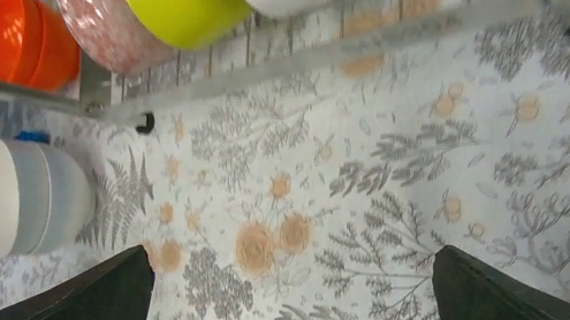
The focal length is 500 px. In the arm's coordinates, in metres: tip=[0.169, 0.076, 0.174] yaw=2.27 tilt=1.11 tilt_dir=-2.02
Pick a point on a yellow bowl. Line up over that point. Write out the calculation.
Yellow bowl: pixel (185, 1)
Going straight down, the gripper lands at: (485, 242)
Gap right in the image ≈ -0.134 m
Gap up in the image ≈ 0.141 m
Image right, in the arm's axes = (cos(yaw), sin(yaw)) = (cos(2.27), sin(2.27)) = (-0.644, 0.765)
Image up, in the arm's axes = (-sin(yaw), cos(yaw)) = (-0.765, -0.644)
Move = gap right × image right + gap up × image up = -0.134 × (-0.644, 0.765) + 0.141 × (-0.765, -0.644) = (-0.022, -0.193) m
New position = tip + move = (0.169, 0.076) + (-0.022, -0.193) = (0.147, -0.117) m
Length of the move = √((-0.022)² + (-0.193)²) = 0.194 m
Already lined up (within 0.02 m)? 0.194 ≥ 0.02, so no
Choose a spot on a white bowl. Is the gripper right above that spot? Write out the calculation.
White bowl: pixel (13, 169)
Going straight down, the gripper lands at: (485, 242)
Gap right in the image ≈ -0.389 m
Gap up in the image ≈ 0.063 m
Image right, in the arm's axes = (cos(yaw), sin(yaw)) = (cos(2.27), sin(2.27)) = (-0.644, 0.765)
Image up, in the arm's axes = (-sin(yaw), cos(yaw)) = (-0.765, -0.644)
Move = gap right × image right + gap up × image up = -0.389 × (-0.644, 0.765) + 0.063 × (-0.765, -0.644) = (0.202, -0.338) m
New position = tip + move = (0.169, 0.076) + (0.202, -0.338) = (0.371, -0.262) m
Length of the move = √(0.202² + (-0.338)²) = 0.394 m
Lined up (within 0.02 m)? 0.394 ≥ 0.02, so no
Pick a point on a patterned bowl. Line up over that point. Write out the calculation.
Patterned bowl: pixel (111, 33)
Going straight down, the gripper lands at: (485, 242)
Gap right in the image ≈ -0.203 m
Gap up in the image ≈ 0.138 m
Image right, in the arm's axes = (cos(yaw), sin(yaw)) = (cos(2.27), sin(2.27)) = (-0.644, 0.765)
Image up, in the arm's axes = (-sin(yaw), cos(yaw)) = (-0.765, -0.644)
Move = gap right × image right + gap up × image up = -0.203 × (-0.644, 0.765) + 0.138 × (-0.765, -0.644) = (0.025, -0.244) m
New position = tip + move = (0.169, 0.076) + (0.025, -0.244) = (0.194, -0.168) m
Length of the move = √(0.025² + (-0.244)²) = 0.245 m
Already lined up (within 0.02 m)? 0.245 ≥ 0.02, so no
